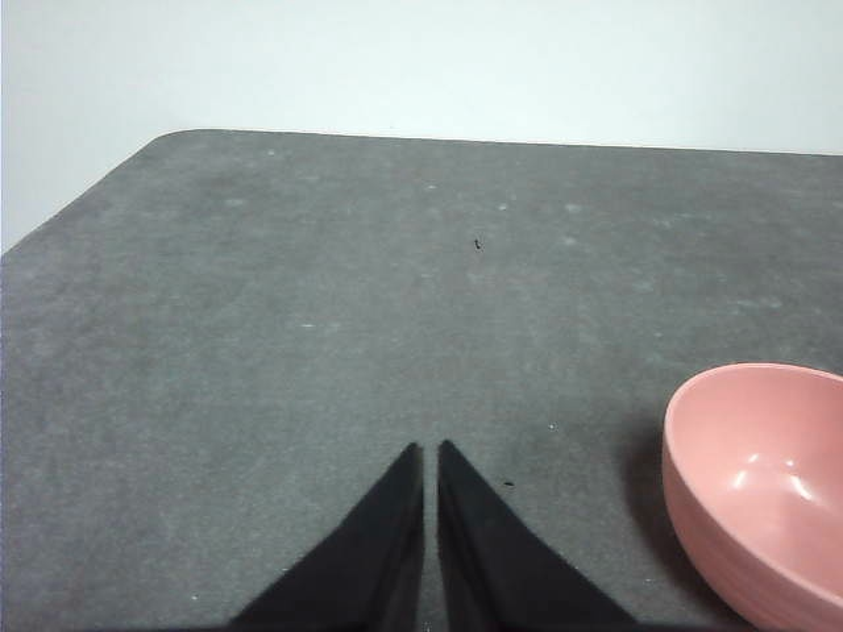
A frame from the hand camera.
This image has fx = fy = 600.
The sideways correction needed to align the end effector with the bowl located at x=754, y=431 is 14 cm right.
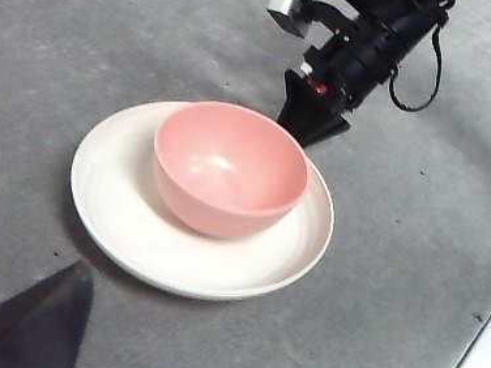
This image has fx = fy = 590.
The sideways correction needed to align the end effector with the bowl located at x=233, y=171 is 7 cm left.
